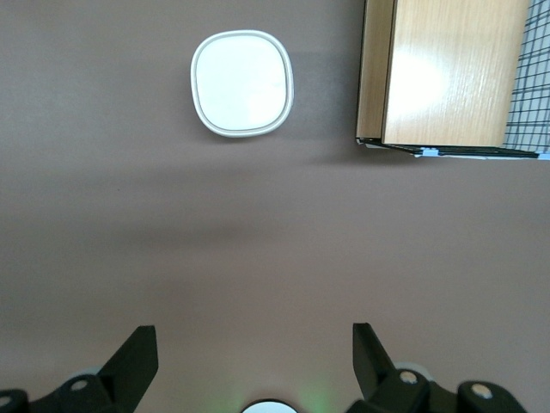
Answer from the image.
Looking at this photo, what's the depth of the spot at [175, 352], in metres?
0.676 metres
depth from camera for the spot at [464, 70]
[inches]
15.7 inches
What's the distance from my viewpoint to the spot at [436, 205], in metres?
0.608 metres
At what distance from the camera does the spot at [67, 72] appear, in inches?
21.5 inches
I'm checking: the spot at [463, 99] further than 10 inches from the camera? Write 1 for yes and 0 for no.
1
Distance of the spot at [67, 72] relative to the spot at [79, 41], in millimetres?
54 millimetres
